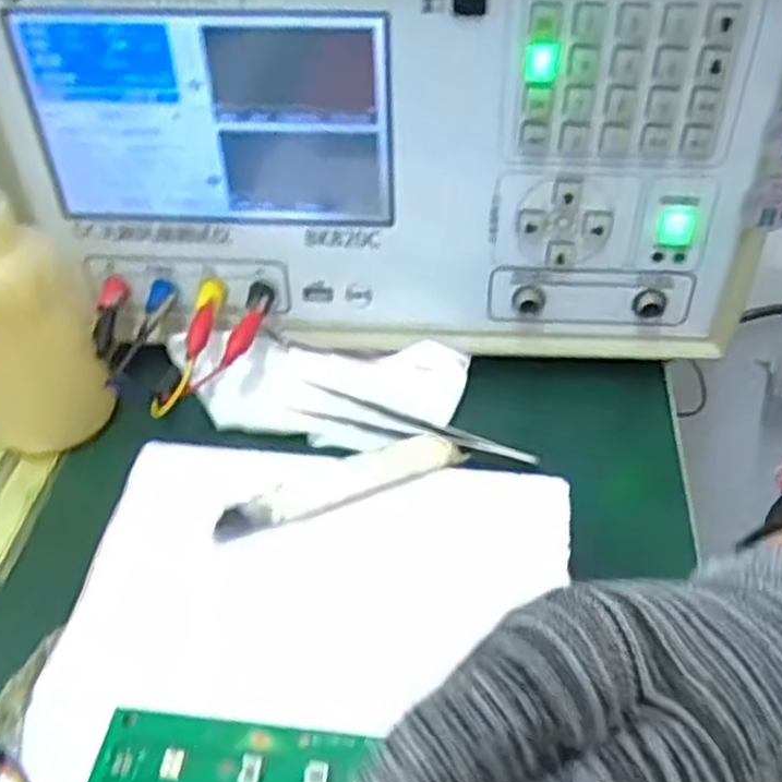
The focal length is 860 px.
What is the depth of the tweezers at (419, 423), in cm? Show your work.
Edge pixels: (306, 386), (538, 458)
Real span across the line of sight ≈ 11.5 cm
Span in pixels = √((538 - 306)² + (458 - 386)²) = 243 px
Distance = focal length × real span / span in pixels = 860 × 11.5 / 243 = 40.7 cm
